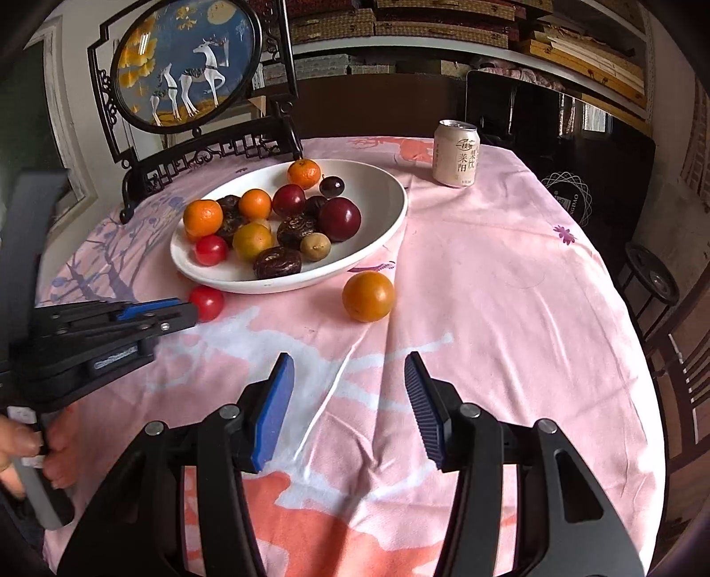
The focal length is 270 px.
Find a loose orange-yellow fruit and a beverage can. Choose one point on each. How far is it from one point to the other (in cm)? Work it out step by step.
Loose orange-yellow fruit: pixel (368, 296), depth ≈ 18.3 cm
Beverage can: pixel (455, 153), depth ≈ 31.2 cm
Gap across the image ≈ 22.5 cm
Depth gap = 31.2 - 18.3 = 12.9 cm
Straight-line distance = √(gap across the image² + depth gap²) = √(22.5² + 12.9²) = 25.9 cm
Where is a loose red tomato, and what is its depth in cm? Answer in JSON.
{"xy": [208, 302], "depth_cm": 19.9}
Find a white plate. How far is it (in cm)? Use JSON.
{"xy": [381, 213], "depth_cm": 27.5}
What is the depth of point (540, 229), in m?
0.251
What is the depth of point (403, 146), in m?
0.485
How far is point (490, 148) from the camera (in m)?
0.478
